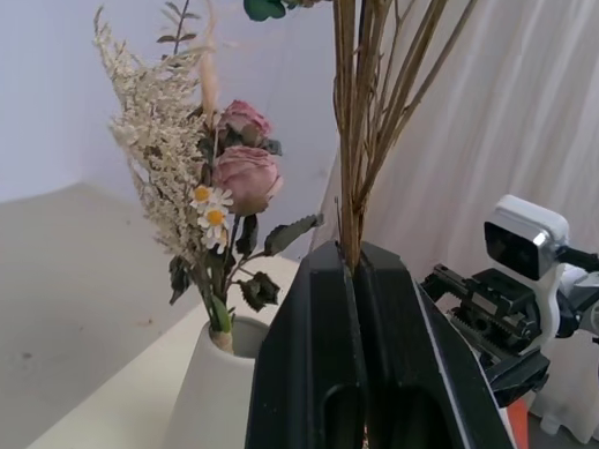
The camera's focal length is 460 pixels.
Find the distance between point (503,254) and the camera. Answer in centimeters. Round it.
30
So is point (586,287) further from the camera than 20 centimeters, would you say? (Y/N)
Y
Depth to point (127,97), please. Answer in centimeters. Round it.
25
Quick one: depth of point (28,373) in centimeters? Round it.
41
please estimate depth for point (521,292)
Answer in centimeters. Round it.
29
